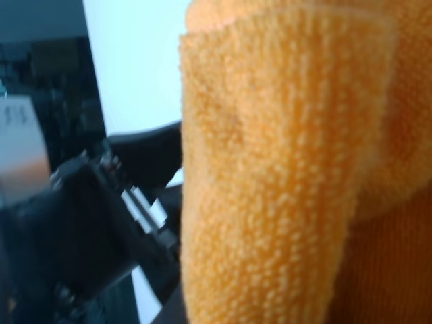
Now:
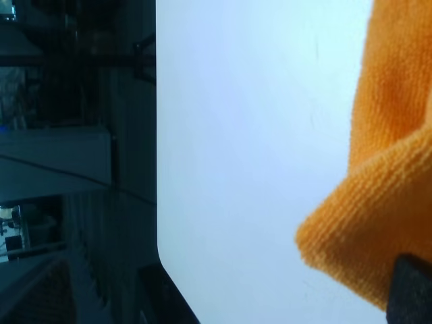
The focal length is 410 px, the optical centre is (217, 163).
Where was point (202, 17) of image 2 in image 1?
[130, 120]
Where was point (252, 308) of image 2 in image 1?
out of view
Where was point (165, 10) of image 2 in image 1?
[106, 111]
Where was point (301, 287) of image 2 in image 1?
out of view
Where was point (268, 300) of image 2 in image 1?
out of view
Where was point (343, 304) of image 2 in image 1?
out of view
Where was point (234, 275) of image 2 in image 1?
out of view
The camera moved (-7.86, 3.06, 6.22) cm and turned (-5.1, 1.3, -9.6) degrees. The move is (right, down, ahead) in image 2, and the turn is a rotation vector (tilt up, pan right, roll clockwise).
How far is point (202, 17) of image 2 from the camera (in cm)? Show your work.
Match in image 1: (130, 120)
Lens distortion: small
Corrected for the turn = (130, 120) rotated by (5.1, -1.3, 9.6) degrees = (131, 67)
Disparity in x = 131 - 202 = -71 px
Pixels from centre = 131 - 217 = -86 px
Depth = (focal length * move right - pixels from centre * move ahead) / disparity = (410 * (-7.86) - (-86) * 6.22) / (-71) = (-3222.6 - (-534.92)) / (-71) = -2687.68 / (-71) = 37.9 cm
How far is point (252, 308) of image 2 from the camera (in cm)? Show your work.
Match in image 1: out of view, so can't triangulate
Depth ~ 38.1 cm
